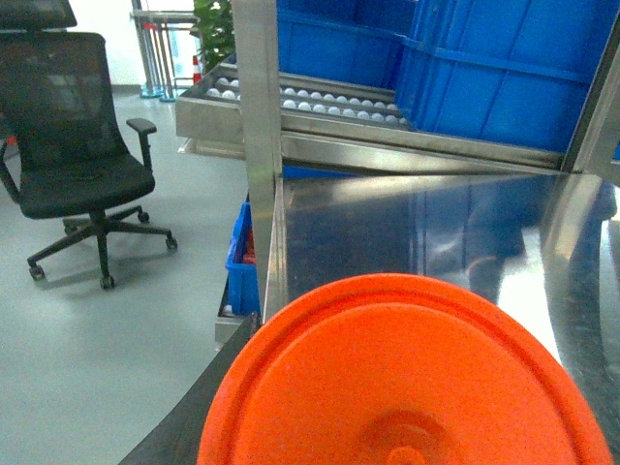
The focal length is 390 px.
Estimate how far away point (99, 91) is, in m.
1.757
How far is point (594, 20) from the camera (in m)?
0.692
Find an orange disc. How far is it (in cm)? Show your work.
Pixel: (480, 391)
Opposite edges: (230, 369), (563, 369)
Apparent size = 563 - 230 = 333 px
Real size ≈ 6.0 cm
Depth = focal length · real size / apparent size = 390 · 6.0 / 333 = 7.0 cm
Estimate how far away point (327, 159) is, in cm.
73.4
